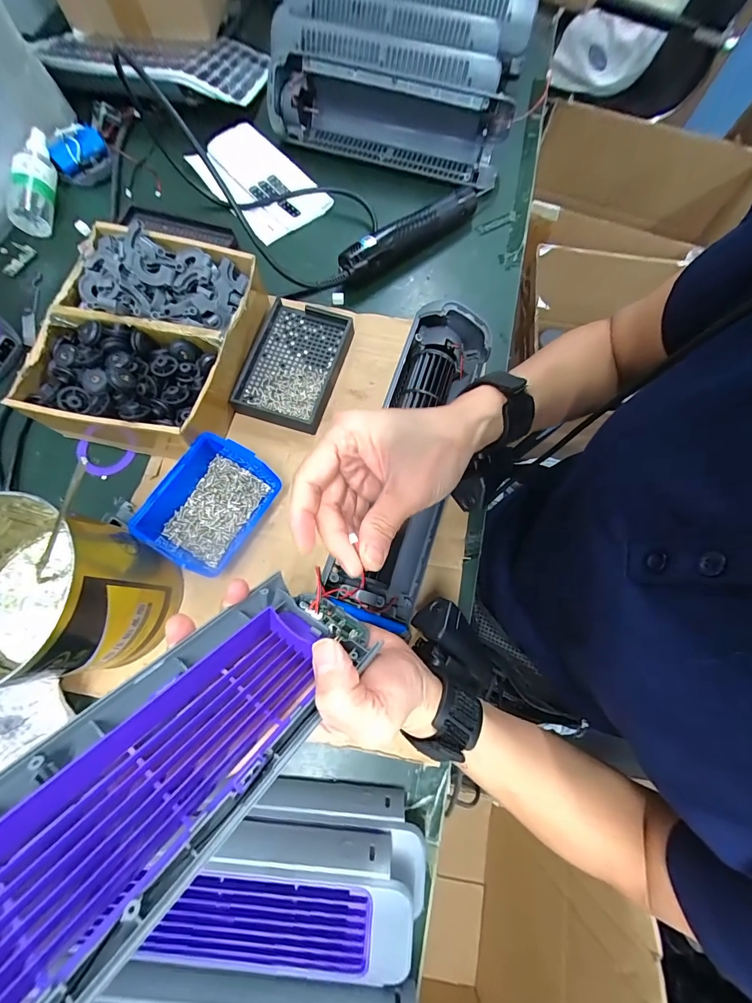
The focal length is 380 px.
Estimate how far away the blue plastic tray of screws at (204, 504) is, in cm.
34.5
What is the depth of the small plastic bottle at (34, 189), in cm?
45.8
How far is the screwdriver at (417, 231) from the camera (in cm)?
47.7
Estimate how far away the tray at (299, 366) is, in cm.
41.0
